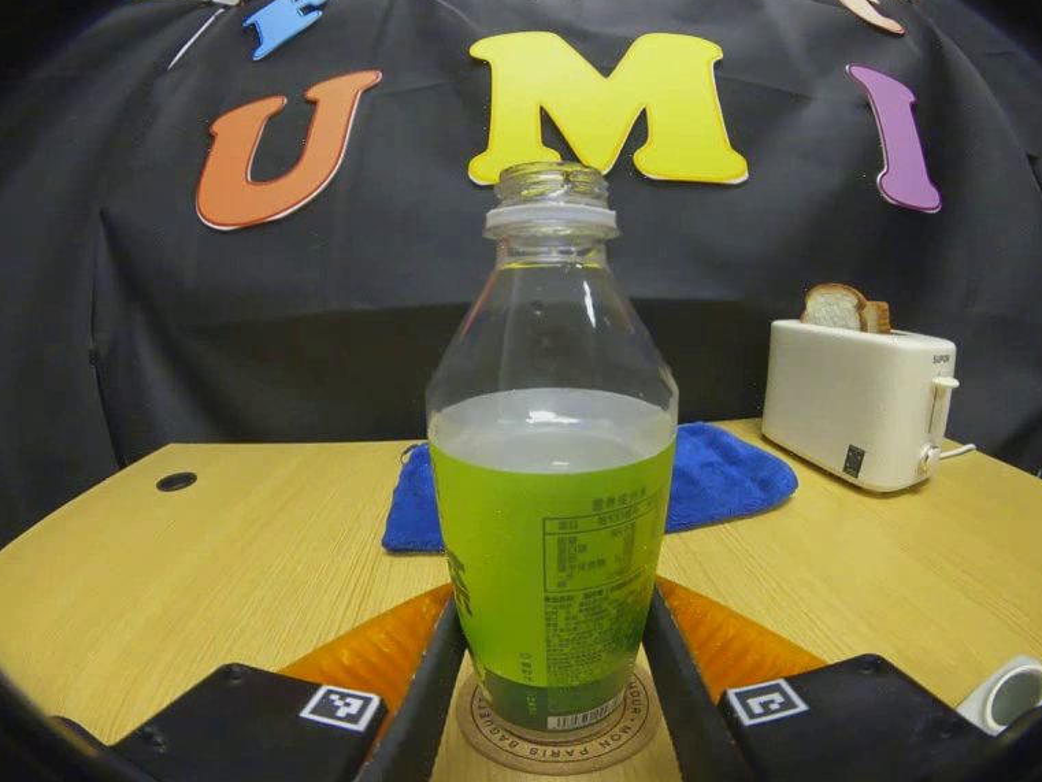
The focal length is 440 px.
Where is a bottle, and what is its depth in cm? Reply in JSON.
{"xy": [551, 391], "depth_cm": 8.8}
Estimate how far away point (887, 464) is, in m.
0.278
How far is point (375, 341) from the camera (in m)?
0.466
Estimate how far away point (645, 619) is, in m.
0.115
